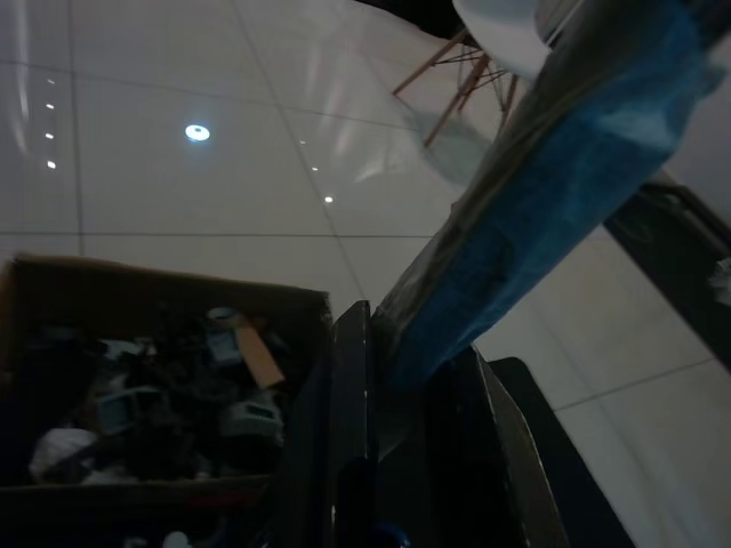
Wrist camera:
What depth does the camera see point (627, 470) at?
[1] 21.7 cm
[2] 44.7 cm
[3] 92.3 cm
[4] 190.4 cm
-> [3] 92.3 cm
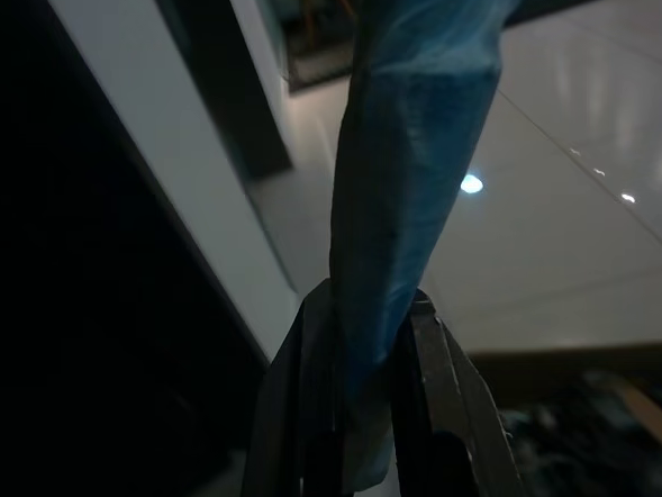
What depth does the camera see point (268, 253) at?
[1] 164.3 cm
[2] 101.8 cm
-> [2] 101.8 cm
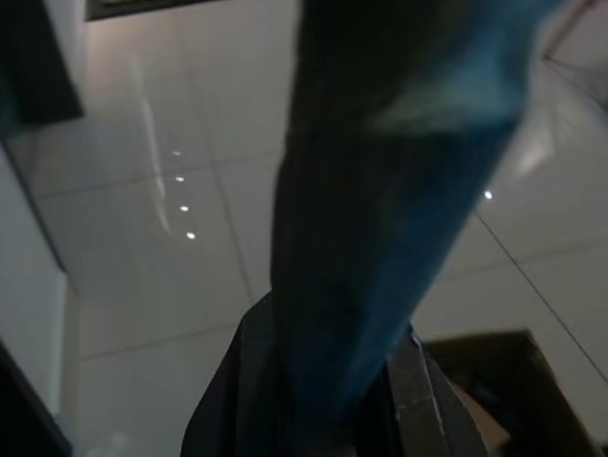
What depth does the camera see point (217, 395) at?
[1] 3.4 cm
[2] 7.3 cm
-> [2] 7.3 cm
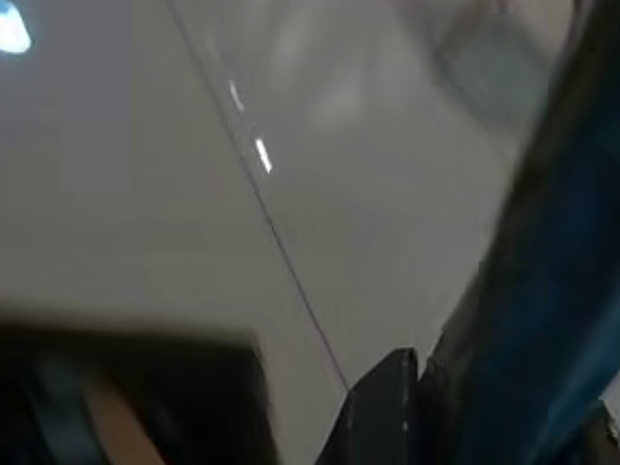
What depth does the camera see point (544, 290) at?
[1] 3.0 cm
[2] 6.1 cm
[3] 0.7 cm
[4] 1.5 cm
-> [2] 6.1 cm
